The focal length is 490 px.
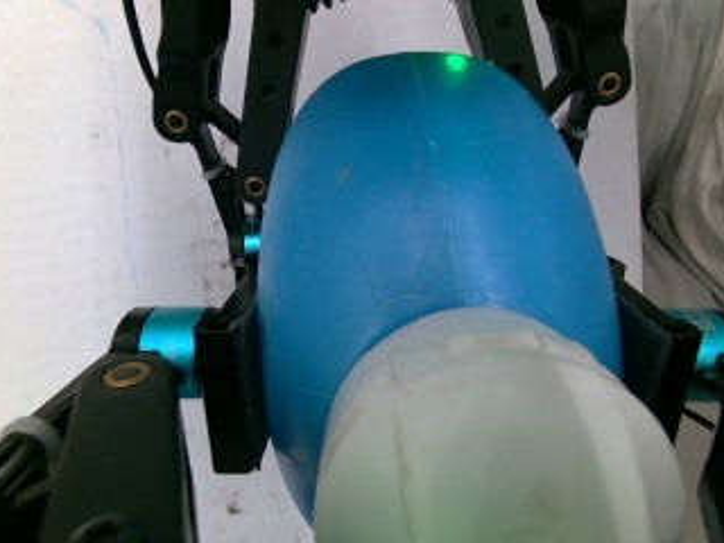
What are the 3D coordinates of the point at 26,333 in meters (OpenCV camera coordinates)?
(-0.188, 0.035, 0.280)

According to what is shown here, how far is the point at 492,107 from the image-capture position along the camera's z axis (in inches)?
3.25

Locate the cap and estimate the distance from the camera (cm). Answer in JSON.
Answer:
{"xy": [501, 442], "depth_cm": 5.1}

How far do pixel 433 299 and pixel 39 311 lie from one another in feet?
0.928

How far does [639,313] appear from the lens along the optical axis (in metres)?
0.085

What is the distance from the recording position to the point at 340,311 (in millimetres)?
75

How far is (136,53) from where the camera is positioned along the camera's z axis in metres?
0.261

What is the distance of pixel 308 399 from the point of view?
0.078 meters

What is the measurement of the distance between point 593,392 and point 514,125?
0.048 meters

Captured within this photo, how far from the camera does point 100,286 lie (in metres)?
0.281

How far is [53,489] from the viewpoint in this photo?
55 mm

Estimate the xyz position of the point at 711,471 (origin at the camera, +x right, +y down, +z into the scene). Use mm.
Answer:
(54, 31, 73)

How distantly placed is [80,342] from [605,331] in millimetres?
285

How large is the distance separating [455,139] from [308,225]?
2.8 centimetres

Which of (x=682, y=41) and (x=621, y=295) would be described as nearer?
(x=621, y=295)

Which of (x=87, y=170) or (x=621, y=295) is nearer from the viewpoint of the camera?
(x=621, y=295)

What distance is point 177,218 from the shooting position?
280mm
